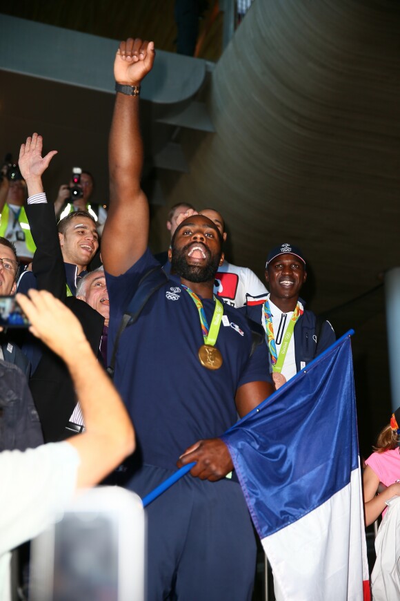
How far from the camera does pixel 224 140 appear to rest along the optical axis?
8023 mm

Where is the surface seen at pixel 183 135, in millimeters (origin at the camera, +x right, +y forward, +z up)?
(-202, 8797, 1964)

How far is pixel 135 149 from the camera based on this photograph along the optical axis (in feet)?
8.99

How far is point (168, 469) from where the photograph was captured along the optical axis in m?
2.51

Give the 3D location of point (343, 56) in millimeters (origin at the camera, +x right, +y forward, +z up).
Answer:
(1247, 6418, 2118)

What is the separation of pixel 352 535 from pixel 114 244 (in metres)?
1.48

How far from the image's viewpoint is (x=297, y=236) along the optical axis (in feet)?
29.3

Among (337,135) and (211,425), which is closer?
(211,425)

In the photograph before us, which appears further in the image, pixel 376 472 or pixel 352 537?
pixel 376 472

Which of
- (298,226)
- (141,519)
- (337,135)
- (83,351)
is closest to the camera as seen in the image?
(141,519)

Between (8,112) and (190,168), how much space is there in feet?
7.16

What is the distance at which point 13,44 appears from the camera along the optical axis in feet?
24.9

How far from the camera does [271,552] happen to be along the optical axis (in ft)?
9.00

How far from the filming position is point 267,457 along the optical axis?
9.21 ft

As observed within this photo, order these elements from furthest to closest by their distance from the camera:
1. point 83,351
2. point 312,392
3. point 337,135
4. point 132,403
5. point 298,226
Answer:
point 298,226 → point 337,135 → point 312,392 → point 132,403 → point 83,351

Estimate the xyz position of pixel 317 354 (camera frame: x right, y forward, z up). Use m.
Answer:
(0.62, 3.87, -0.28)

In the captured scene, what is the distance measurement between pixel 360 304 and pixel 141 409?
858cm

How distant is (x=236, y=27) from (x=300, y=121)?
62.6 inches

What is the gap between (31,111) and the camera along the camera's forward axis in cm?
826

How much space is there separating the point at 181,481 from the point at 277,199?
19.8 ft

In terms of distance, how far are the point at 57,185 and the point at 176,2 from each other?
2678 millimetres

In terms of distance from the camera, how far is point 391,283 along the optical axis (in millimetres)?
9023

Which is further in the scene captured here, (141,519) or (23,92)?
(23,92)
